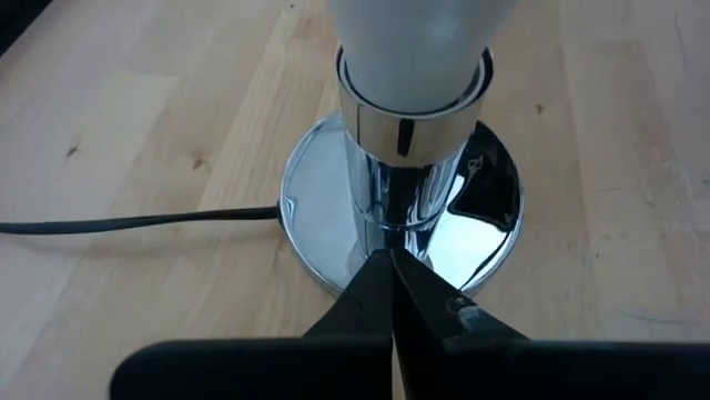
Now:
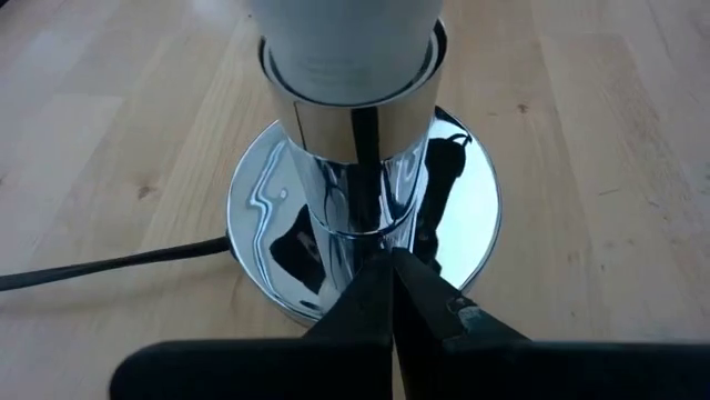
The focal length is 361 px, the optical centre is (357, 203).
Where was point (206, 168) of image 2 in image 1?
[253, 145]
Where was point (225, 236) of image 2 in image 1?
[270, 206]
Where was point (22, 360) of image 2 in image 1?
[103, 295]
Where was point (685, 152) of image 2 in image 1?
[686, 159]
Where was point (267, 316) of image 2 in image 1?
[303, 280]
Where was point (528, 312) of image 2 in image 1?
[528, 288]
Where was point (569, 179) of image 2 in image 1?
[576, 176]
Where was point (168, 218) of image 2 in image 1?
[219, 187]
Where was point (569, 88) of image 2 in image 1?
[586, 92]
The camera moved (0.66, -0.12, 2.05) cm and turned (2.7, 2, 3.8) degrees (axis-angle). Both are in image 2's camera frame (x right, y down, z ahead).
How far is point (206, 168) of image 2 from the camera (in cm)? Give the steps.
Same point in image 1: (253, 145)
Lens distortion: small
With the camera's turn undone = (253, 145) rotated by (-2.7, -2, -3.8) degrees = (237, 169)
Parallax in x = 237 - 206 = 31 px
Pixels from centre = 237 - 357 = -120 px
Depth = (focal length · move right - pixels from centre · move ahead) / parallax = (361 · 0.66 - (-120) · 2.05) / 31 = (238.26 - (-246)) / 31 = 484.26 / 31 = 15.6 cm
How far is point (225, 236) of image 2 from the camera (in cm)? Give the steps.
Same point in image 1: (270, 206)
Lens distortion: small
With the camera's turn undone = (270, 206) rotated by (-2.7, -2, -3.8) degrees = (257, 229)
Parallax in x = 257 - 225 = 32 px
Pixels from centre = 257 - 357 = -100 px
Depth = (focal length · move right - pixels from centre · move ahead) / parallax = (361 · 0.66 - (-100) · 2.05) / 32 = (238.26 - (-205)) / 32 = 443.26 / 32 = 13.9 cm
